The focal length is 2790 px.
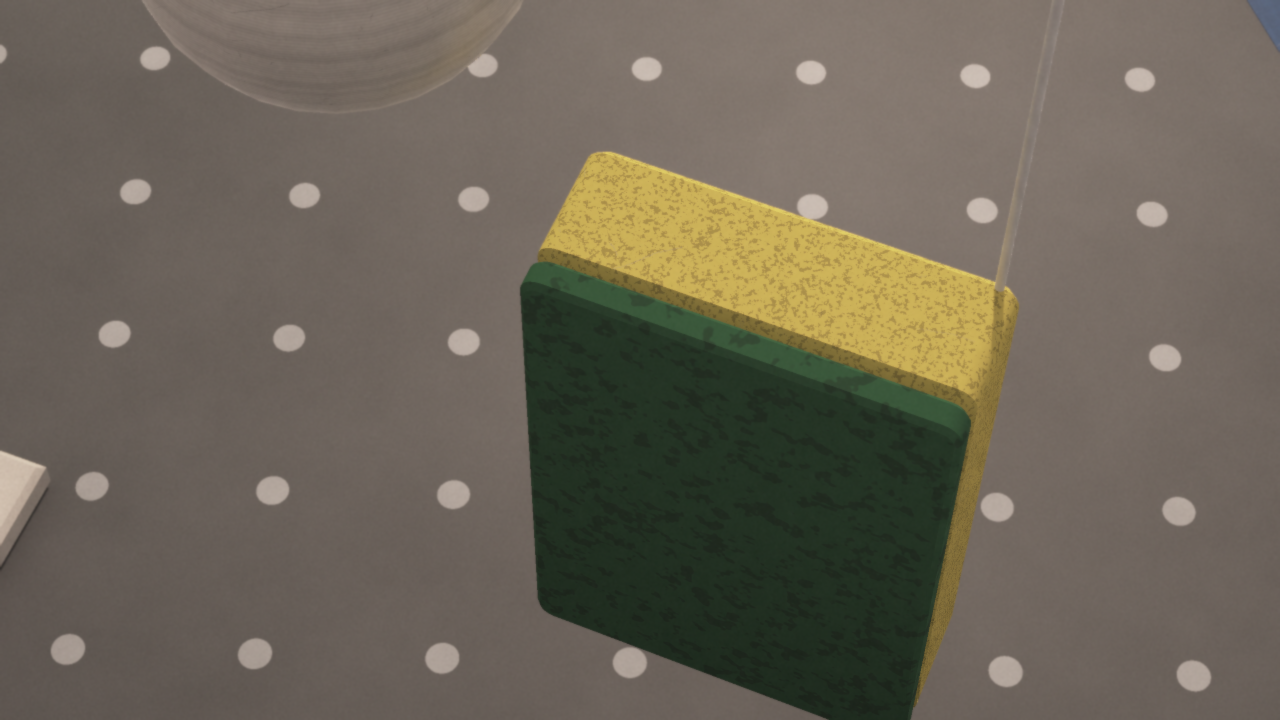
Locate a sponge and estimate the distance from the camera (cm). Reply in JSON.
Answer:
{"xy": [755, 437], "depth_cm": 45.0}

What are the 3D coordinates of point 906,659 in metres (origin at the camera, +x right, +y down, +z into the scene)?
(0.047, 0.053, 0.492)

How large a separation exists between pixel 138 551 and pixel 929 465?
45.3 centimetres

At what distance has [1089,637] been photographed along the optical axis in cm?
82.7

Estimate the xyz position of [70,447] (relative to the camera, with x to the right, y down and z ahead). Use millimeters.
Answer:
(-176, 27, 860)

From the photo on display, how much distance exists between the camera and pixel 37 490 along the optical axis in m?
0.844

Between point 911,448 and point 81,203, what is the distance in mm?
530

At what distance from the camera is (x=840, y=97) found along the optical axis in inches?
36.77

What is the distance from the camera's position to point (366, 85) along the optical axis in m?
0.408

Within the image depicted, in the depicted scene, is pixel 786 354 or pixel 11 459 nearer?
pixel 786 354

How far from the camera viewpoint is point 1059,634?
2.716 feet

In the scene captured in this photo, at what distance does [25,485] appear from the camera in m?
0.839

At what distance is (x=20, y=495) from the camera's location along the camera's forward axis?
2.749 ft

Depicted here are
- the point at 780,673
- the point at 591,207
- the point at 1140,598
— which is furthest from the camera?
the point at 1140,598

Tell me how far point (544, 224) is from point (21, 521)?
19.3 centimetres

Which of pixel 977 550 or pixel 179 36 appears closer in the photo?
pixel 179 36

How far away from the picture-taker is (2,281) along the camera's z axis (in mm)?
893

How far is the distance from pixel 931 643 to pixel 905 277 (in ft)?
0.305
